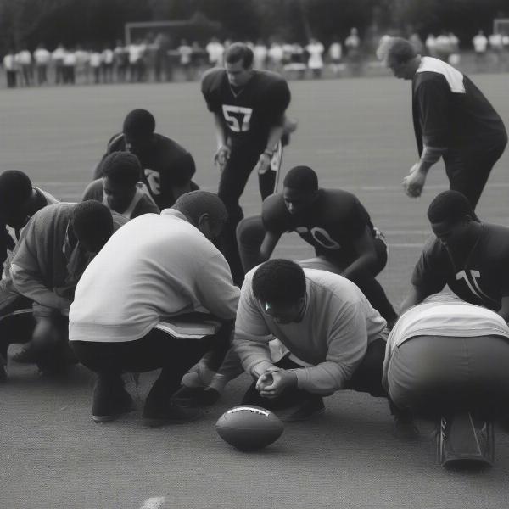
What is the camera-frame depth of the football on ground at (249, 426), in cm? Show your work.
Edge pixels: (215, 428), (283, 428)
Actual span parallel to the image plane: about 35.1 cm
Span in pixels = 283 - 215 = 68 px
Focal length: about 1160 px
Depth = focal length * actual span / span in pixels = 1160 * 35.1 / 68 = 598.8 cm
